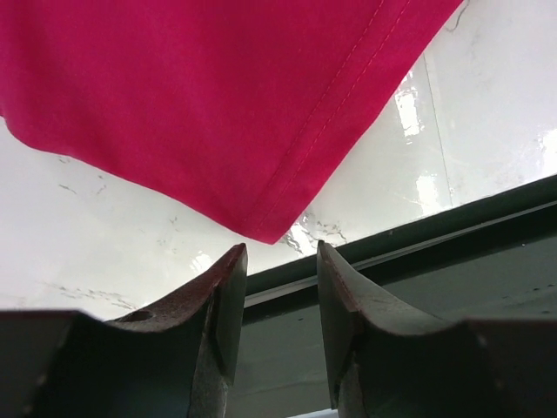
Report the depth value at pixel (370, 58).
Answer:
11.1 cm.
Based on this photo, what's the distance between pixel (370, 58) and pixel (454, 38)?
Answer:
2.9 cm.
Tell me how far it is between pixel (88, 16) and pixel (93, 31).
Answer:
0.4 cm.
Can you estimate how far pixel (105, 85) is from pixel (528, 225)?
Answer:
19.0 cm.
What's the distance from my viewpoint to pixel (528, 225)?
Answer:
16.0 cm.
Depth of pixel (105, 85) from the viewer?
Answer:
11.5 cm.
